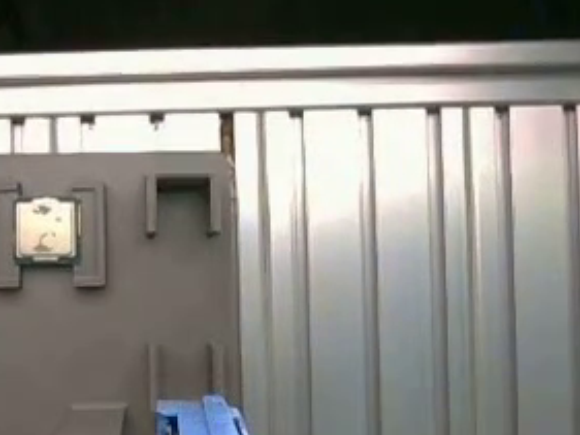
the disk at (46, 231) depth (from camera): 17.0 in
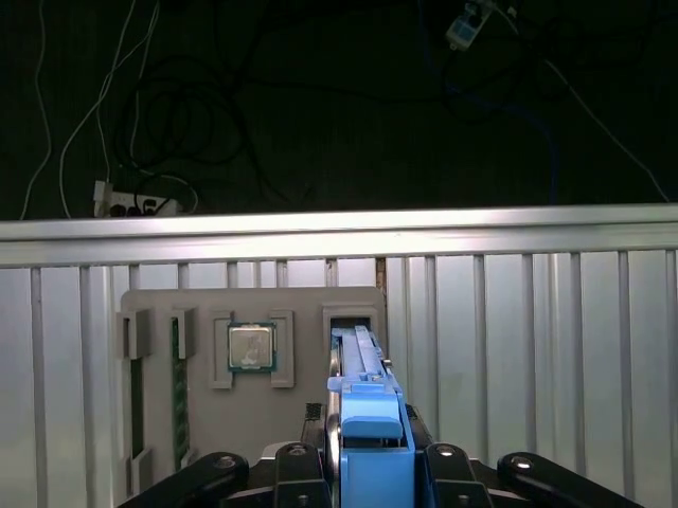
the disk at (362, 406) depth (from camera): 5.1 in
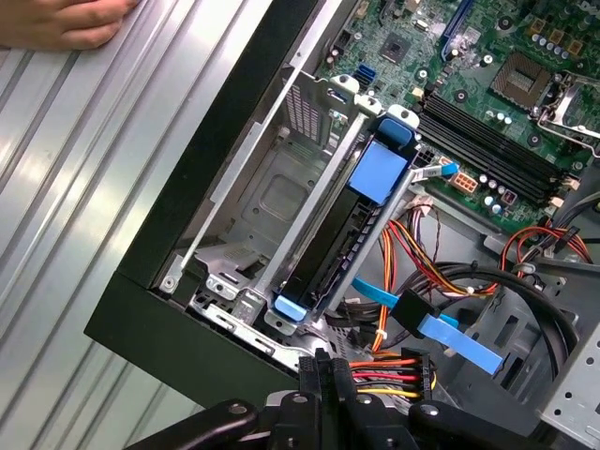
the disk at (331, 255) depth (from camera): 7.6 in
